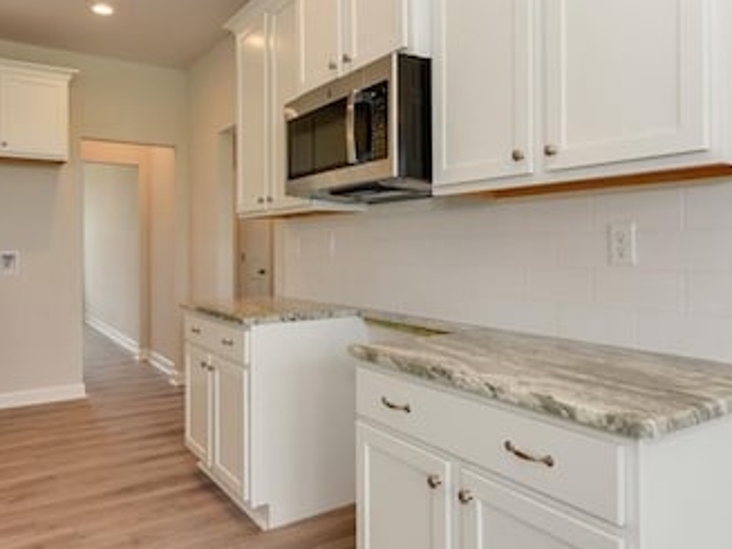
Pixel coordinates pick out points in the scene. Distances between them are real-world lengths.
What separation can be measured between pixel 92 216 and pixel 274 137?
6.12 metres

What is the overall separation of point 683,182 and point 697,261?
0.68 ft

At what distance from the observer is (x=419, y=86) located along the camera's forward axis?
190cm

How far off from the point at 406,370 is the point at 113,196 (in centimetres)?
647

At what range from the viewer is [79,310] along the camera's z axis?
436 cm

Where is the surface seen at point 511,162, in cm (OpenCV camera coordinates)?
(40, -32, 167)

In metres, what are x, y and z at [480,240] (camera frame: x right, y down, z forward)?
(0.41, -0.13, 2.19)

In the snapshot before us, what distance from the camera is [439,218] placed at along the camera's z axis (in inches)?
93.2

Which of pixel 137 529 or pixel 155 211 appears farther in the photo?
pixel 155 211

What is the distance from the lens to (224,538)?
92.7 inches

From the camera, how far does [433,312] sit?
2.42m

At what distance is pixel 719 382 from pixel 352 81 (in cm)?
142

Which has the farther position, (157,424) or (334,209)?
(157,424)

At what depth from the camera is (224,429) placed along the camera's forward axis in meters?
2.58

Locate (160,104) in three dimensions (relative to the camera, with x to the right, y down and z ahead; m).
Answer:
(-1.77, -1.46, 4.76)

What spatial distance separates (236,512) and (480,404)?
5.44ft

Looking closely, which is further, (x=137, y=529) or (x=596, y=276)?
(x=137, y=529)

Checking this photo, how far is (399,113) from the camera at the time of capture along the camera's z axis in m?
1.86

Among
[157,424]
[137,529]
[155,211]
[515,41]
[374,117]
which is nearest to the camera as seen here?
[515,41]

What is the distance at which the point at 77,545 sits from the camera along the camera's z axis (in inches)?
89.2

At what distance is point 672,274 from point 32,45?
14.8 feet

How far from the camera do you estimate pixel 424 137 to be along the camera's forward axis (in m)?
1.92

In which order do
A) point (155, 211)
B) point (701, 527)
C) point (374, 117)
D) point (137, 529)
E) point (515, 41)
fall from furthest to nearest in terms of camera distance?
point (155, 211)
point (137, 529)
point (374, 117)
point (515, 41)
point (701, 527)
